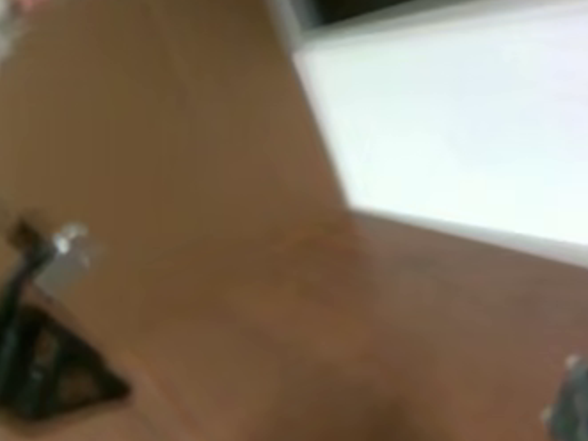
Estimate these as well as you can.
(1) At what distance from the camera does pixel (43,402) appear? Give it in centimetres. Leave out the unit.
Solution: 37.8
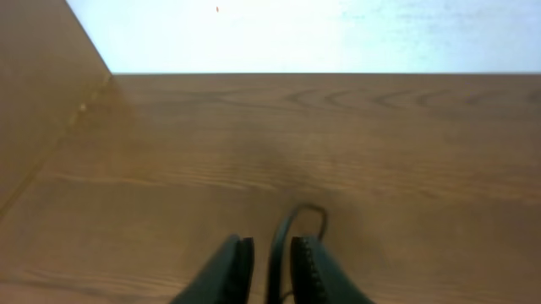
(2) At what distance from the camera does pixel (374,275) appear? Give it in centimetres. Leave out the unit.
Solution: 39.8
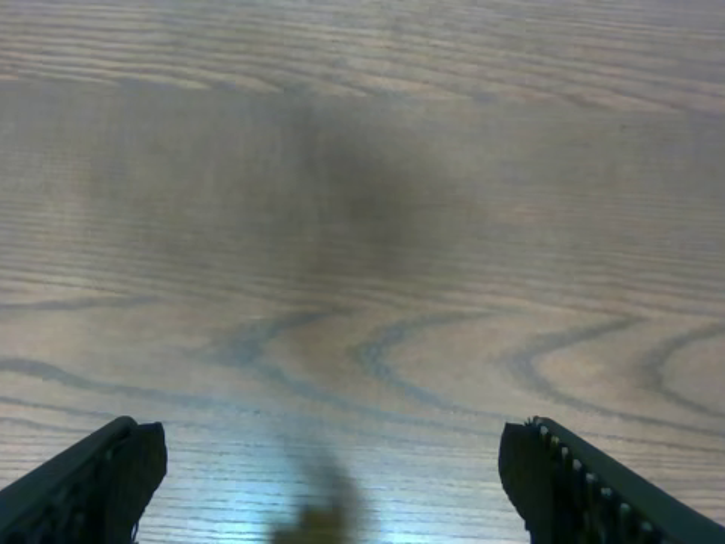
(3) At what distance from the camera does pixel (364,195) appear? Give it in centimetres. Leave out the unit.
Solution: 39.0
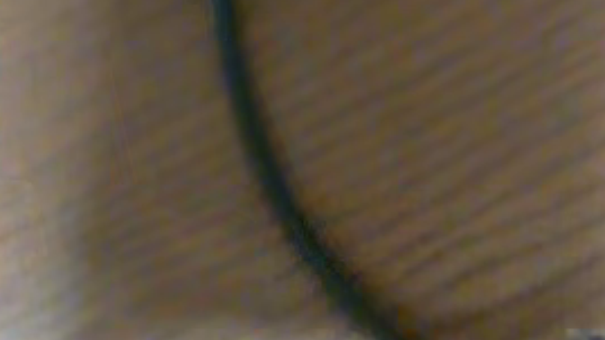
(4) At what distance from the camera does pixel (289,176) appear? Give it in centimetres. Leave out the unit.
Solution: 13.1
